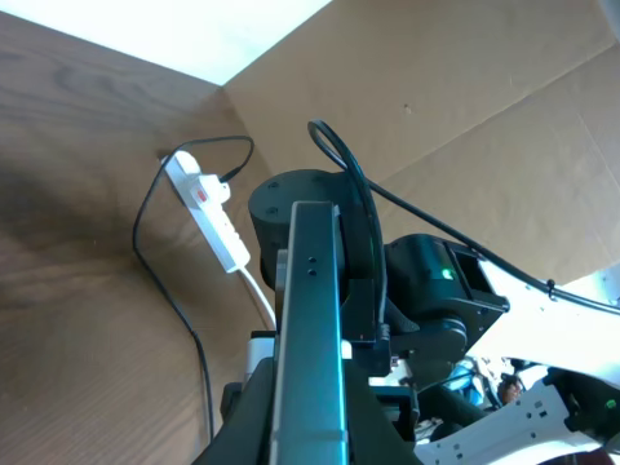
the spot at pixel x=85, y=30 z-depth: 632 millimeters.
the spot at pixel x=415, y=318 z-depth: 257 millimeters.
measured depth of the spot at pixel x=53, y=380: 350 millimeters.
measured distance the spot at pixel x=53, y=380 to the spot at pixel x=415, y=318: 301 millimeters.
closest to lens, the spot at pixel x=195, y=175 or the spot at pixel x=326, y=397: The spot at pixel x=326, y=397.
distance camera to the spot at pixel x=296, y=163: 1036 millimeters.
distance camera to the spot at pixel x=565, y=411: 382 millimeters.
